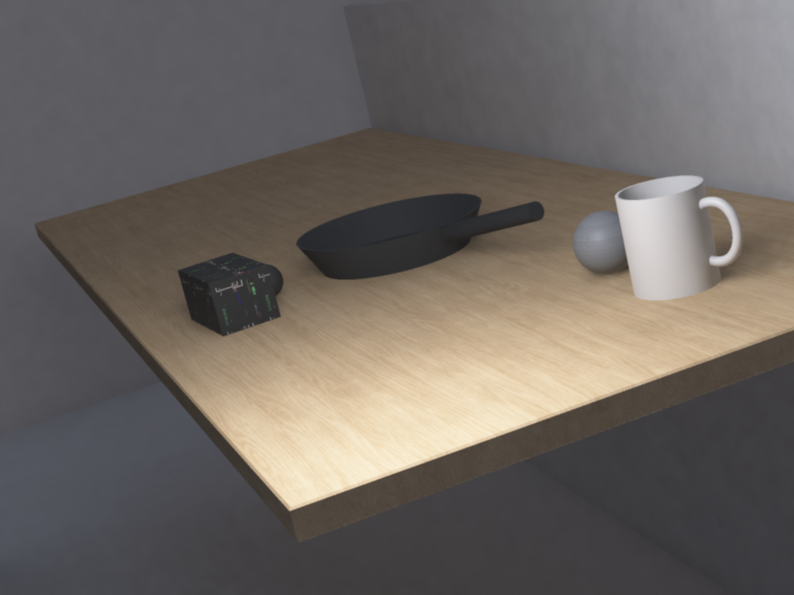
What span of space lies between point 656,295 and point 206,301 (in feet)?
1.765

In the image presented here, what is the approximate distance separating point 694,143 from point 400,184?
612mm

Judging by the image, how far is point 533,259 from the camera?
165.5 cm

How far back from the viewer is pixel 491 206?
1.985m

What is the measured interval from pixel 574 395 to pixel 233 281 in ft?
1.849

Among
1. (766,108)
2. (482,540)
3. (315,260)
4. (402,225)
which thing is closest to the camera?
(766,108)

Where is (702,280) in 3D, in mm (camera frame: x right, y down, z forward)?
(292, -17, 1385)

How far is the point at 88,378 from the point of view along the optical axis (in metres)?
3.813

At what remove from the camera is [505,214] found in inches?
63.84

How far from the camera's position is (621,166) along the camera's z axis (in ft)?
6.625

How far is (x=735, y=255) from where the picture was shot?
1.369 meters

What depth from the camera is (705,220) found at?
4.534 feet

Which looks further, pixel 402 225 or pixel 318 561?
pixel 318 561

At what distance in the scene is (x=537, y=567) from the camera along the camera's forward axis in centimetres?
232.4

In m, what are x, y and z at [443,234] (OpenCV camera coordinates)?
(0.056, -0.075, 1.722)

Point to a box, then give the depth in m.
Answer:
(229, 294), 1.639 m

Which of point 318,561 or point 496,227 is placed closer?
point 496,227

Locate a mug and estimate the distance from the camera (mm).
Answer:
(673, 237), 1369 mm

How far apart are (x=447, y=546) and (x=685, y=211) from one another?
1.236 m
